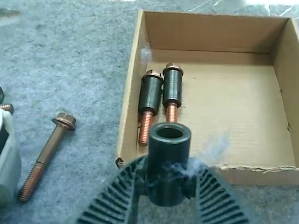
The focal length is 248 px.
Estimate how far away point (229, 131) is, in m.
0.231
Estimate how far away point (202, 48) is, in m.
0.277
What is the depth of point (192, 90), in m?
0.253
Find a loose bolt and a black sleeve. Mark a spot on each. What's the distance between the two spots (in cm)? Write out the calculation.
Loose bolt: at (48, 155), depth ≈ 20.3 cm
Black sleeve: at (170, 149), depth ≈ 10.5 cm
Offset in the image plane ≈ 10.4 cm
Depth offset = 20.3 - 10.5 = 9.8 cm
Straight-line distance = √(offset in the image plane² + depth offset²) = √(10.4² + 9.8²) = 14.3 cm
